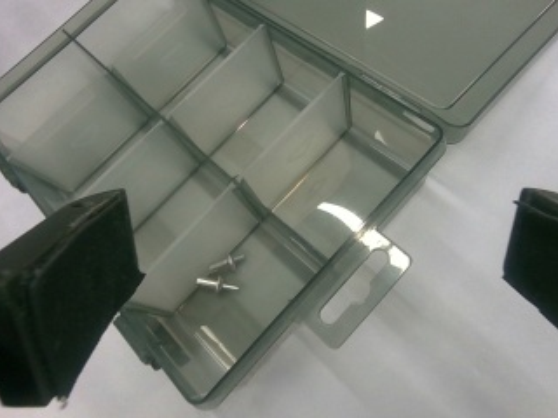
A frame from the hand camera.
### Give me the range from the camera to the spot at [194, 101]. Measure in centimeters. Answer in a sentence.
It's roughly 17.1 centimetres from the lens.

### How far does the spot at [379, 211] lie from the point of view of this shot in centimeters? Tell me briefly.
13.3 centimetres, roughly.

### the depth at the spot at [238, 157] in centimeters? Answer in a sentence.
I'd say 20.0 centimetres.

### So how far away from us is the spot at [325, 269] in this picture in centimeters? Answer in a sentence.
It's about 12.9 centimetres away.

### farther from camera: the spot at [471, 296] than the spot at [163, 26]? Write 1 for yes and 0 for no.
0

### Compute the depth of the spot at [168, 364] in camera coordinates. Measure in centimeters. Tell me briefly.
Estimated at 13.3 centimetres.

